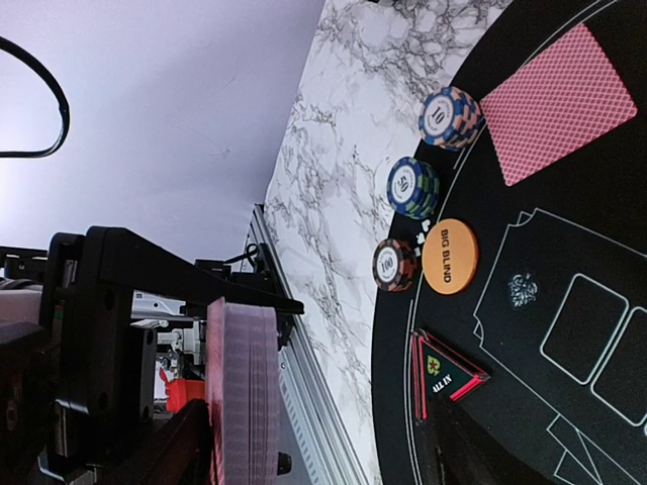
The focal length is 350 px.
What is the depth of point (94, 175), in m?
0.582
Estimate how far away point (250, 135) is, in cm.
62.7
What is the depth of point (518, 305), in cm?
16.6
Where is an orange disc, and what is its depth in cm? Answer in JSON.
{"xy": [450, 250], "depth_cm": 21.4}
